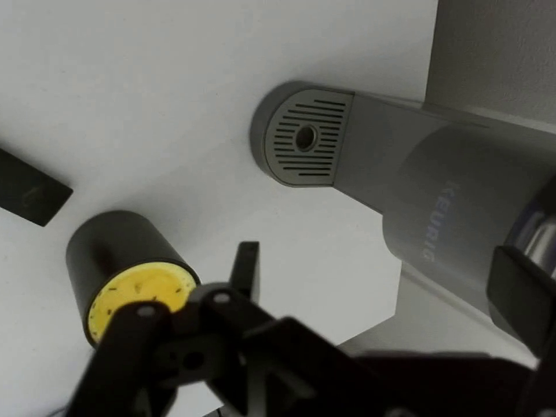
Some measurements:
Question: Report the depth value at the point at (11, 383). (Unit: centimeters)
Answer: 40.7 centimeters

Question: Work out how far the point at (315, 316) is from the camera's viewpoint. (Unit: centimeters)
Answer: 60.8 centimeters

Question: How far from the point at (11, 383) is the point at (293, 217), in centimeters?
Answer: 32.2 centimeters

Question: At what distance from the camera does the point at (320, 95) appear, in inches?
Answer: 16.7 inches

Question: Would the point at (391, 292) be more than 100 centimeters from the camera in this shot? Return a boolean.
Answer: false

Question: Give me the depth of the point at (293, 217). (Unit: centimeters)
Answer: 50.8 centimeters

